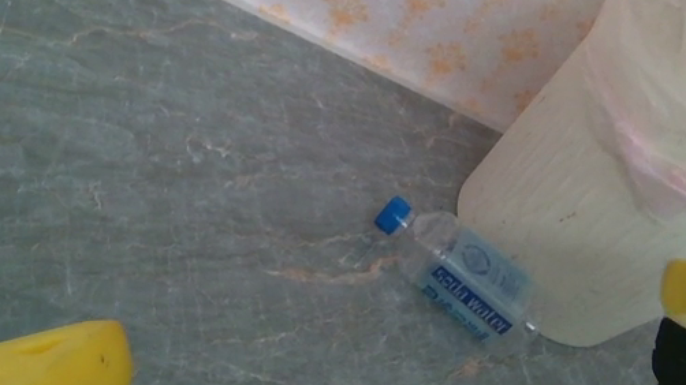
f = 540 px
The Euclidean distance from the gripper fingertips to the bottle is 0.35 m.
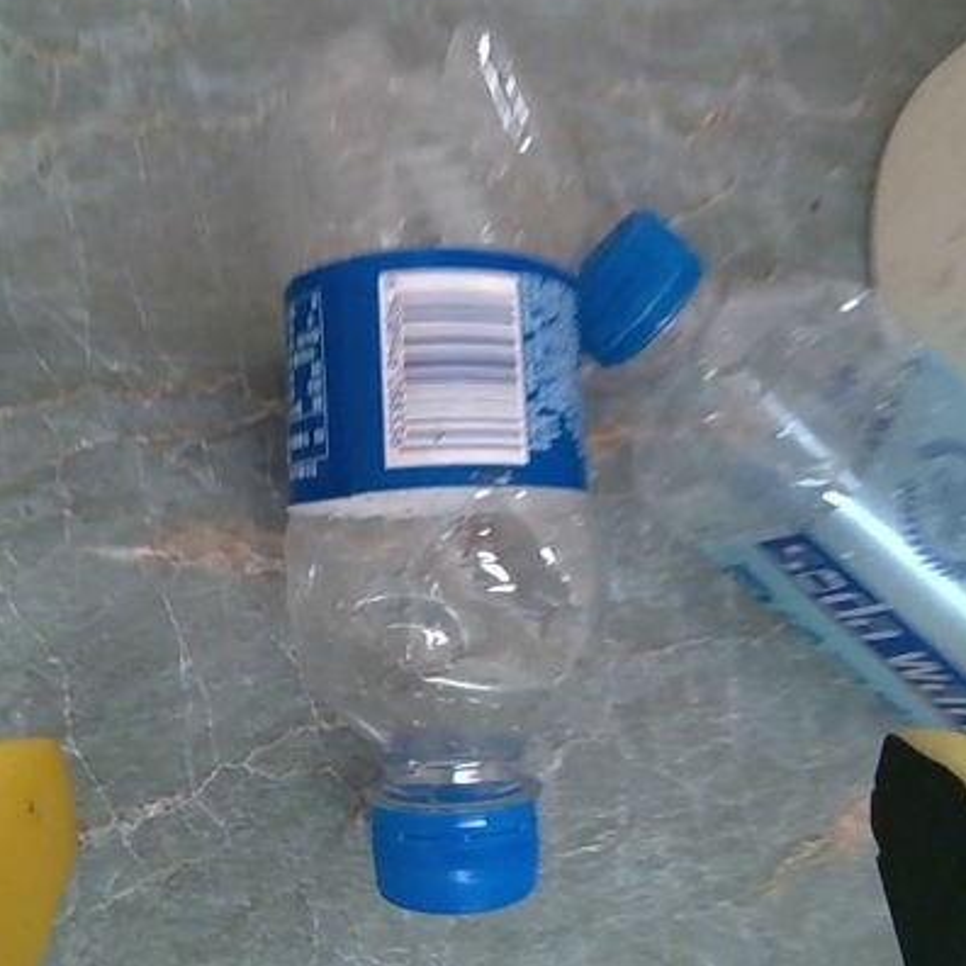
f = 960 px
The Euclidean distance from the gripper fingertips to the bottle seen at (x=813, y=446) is 0.12 m.
